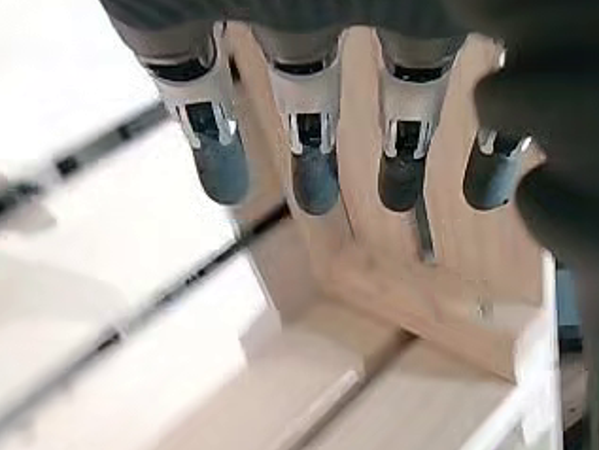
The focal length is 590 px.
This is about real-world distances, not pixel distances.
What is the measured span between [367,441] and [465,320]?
0.070 metres

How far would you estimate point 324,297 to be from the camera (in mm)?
322

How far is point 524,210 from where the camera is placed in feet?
0.205

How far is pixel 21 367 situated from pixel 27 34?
11.8 cm

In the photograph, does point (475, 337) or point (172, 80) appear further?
point (475, 337)

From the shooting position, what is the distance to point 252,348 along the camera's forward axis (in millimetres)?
303

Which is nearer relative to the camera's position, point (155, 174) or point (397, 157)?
point (397, 157)

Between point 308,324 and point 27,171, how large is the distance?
0.496 feet

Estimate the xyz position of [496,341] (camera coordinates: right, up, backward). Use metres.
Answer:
(0.084, -0.049, -0.244)

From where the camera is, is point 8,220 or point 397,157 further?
point 8,220

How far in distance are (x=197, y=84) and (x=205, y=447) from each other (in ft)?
0.625

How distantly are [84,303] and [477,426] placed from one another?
0.560ft

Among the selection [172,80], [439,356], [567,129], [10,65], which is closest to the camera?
[567,129]

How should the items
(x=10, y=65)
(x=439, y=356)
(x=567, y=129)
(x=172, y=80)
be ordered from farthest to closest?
(x=439, y=356) > (x=10, y=65) > (x=172, y=80) > (x=567, y=129)

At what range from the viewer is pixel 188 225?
265 mm

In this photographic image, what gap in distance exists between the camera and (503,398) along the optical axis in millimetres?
244

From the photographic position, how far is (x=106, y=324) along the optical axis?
0.829 ft

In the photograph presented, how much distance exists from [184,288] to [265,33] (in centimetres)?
17.5

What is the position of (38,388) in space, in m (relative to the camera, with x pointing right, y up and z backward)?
(-0.105, -0.066, -0.240)

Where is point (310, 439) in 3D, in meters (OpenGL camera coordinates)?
(0.004, -0.097, -0.256)

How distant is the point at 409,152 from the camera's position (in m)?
0.157

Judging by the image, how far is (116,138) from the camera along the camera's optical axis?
0.784 feet

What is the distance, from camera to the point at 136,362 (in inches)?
10.43
